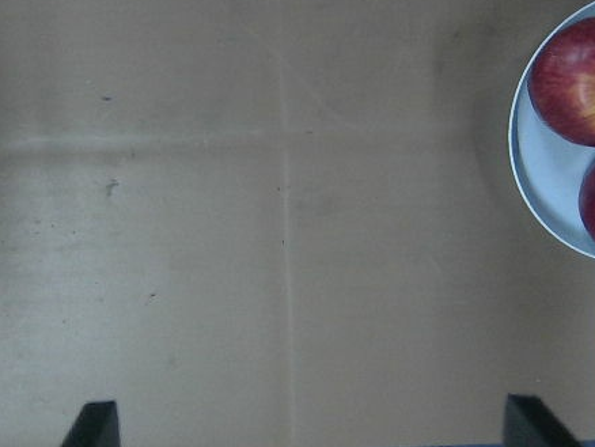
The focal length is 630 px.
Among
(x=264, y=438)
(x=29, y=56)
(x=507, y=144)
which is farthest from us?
(x=264, y=438)

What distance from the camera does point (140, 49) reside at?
0.411 metres

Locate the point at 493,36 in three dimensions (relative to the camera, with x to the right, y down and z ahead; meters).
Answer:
(0.131, -0.126, 0.424)

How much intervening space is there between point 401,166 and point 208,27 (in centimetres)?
16.1

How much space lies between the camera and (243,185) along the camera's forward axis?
433 mm

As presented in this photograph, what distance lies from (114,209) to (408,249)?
207 millimetres

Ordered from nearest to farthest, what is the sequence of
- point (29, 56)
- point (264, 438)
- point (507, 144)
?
point (29, 56) → point (507, 144) → point (264, 438)

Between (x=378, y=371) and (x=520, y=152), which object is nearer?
(x=520, y=152)

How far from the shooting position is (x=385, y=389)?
47.0 centimetres

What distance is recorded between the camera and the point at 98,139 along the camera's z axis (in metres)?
0.421

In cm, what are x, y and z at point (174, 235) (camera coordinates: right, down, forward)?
(-8.6, 0.9, 43.7)

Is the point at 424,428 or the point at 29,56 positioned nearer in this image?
the point at 29,56

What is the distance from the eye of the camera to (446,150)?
0.438m

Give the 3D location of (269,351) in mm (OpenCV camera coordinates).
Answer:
(-20, 92, 458)

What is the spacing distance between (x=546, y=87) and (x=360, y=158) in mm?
123

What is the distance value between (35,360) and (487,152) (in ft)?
1.149

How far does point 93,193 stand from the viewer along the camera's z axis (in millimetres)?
428

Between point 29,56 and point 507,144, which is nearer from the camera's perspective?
point 29,56

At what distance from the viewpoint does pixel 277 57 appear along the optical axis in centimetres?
41.8

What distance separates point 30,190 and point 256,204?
0.156 meters

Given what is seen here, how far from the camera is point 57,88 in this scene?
413mm

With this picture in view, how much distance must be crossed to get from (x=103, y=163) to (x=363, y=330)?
0.217m

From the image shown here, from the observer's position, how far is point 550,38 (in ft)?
1.285
